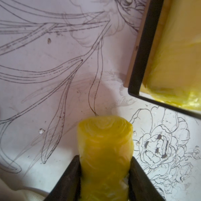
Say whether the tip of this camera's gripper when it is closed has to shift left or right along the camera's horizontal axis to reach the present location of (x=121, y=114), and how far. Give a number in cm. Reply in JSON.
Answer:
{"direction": "right", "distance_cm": 1.8}

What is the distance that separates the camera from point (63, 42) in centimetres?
9.3

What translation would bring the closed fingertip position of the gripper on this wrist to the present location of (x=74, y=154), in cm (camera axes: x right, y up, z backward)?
(-2.9, -0.1, -1.7)

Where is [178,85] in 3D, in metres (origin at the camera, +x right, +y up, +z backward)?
(0.046, 0.008, -0.064)

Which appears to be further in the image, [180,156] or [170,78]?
[180,156]

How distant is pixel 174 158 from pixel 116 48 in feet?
0.507

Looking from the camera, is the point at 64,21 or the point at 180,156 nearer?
the point at 64,21

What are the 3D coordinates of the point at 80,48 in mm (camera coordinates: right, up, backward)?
(-17, 42, -97)

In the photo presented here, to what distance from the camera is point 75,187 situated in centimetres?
7.4

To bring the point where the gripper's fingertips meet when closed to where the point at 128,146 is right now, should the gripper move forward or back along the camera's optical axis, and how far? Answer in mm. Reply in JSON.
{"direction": "back", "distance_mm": 18}

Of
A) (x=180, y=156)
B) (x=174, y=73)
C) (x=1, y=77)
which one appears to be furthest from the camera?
(x=180, y=156)

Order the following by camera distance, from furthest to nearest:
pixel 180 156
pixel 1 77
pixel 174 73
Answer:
pixel 180 156 > pixel 1 77 > pixel 174 73

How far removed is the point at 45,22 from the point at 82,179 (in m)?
0.110

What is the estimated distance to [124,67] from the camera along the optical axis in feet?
0.358

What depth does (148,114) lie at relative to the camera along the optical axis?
127 mm

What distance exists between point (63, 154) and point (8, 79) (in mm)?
75

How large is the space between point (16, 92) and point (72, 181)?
0.245 feet

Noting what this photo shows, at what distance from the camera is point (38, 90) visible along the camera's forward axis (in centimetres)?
9.5

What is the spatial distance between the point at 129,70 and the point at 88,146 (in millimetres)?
75

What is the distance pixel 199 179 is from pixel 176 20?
0.222 meters

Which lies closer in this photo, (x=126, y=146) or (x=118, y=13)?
(x=126, y=146)

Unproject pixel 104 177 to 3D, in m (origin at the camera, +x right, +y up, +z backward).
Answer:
(0.002, -0.045, -0.071)

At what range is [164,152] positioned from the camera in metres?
0.144

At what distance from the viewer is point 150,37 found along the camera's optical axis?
91 millimetres

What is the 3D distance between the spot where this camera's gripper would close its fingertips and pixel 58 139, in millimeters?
46

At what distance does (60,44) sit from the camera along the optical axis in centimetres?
9.2

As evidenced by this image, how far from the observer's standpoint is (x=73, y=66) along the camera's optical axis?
98mm
